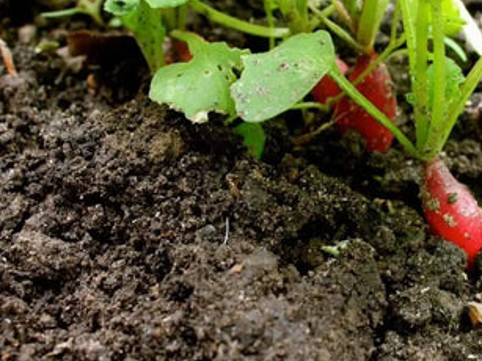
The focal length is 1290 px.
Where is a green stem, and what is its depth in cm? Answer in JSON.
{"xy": [437, 36], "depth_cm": 41.4}
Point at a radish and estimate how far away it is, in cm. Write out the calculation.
Location: (452, 211)
Endpoints: (426, 162), (476, 255)
Span in pixels = sqrt((476 - 426)**2 + (255 - 162)**2) = 106 px
True span ~ 3.6 cm
Depth = focal length * true span / span in pixels = 1290 * 3.6 / 106 = 43.8 cm
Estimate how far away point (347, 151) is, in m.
0.47
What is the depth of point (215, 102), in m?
0.42
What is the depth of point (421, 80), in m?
0.43
